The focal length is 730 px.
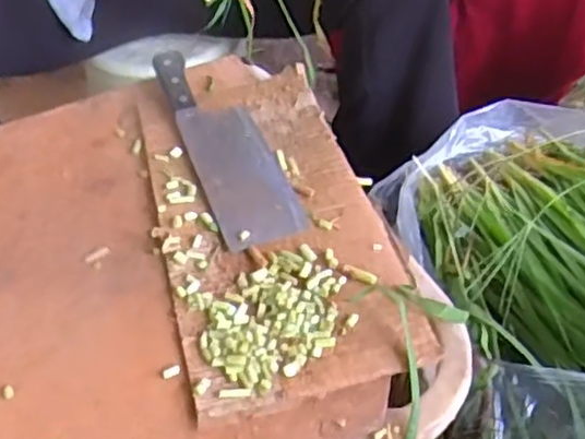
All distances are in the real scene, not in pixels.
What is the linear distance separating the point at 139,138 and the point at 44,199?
10.3cm

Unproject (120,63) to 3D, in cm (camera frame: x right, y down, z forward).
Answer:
(-24.5, -22.2, 104.9)

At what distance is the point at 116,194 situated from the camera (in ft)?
2.115

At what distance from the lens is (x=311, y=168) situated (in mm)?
641

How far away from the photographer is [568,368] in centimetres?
54.4

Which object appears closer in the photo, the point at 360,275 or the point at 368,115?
the point at 360,275

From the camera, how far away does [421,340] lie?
0.514 metres

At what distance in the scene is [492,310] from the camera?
601mm

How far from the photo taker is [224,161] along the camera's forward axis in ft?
2.111

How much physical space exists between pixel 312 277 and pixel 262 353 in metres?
0.074

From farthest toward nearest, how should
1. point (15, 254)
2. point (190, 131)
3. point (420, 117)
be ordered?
point (420, 117), point (190, 131), point (15, 254)

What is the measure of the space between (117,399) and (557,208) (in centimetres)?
40.3

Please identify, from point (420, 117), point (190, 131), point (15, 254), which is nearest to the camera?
point (15, 254)

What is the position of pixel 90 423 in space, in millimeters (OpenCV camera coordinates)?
(-135, 136, 489)

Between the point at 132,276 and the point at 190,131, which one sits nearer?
the point at 132,276

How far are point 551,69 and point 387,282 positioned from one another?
1.665 ft

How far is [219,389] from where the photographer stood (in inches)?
19.41

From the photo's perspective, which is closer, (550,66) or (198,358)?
(198,358)

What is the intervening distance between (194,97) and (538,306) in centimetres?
37.7

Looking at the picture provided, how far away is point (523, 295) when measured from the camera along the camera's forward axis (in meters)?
0.595

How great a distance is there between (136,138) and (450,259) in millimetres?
309

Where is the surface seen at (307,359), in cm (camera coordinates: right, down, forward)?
(1.0, 9.7, 50.7)

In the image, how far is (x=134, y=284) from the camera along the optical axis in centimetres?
57.0
